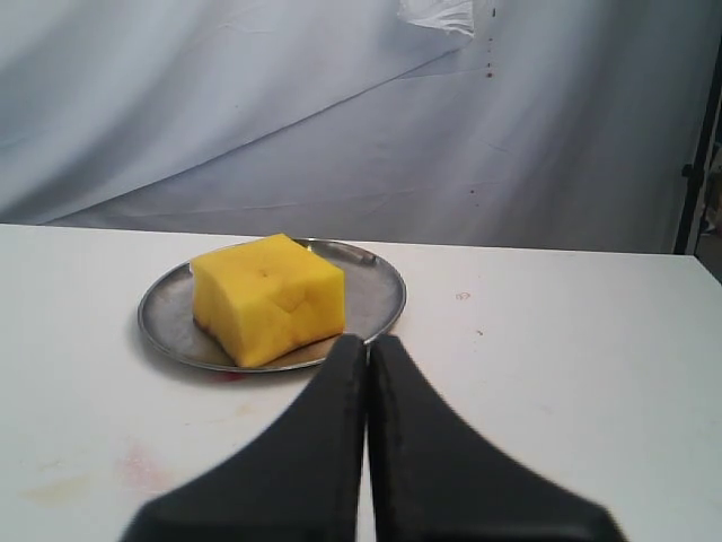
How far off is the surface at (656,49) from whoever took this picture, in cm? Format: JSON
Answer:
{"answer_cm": 111.0}
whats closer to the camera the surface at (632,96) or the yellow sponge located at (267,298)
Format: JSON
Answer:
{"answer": "yellow sponge located at (267,298)"}
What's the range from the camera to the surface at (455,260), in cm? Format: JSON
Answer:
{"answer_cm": 67.3}
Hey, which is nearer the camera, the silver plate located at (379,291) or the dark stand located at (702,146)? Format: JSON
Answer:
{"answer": "silver plate"}
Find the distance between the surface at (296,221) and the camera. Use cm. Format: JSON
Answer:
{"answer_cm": 126.4}
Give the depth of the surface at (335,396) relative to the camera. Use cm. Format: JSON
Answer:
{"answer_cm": 8.8}
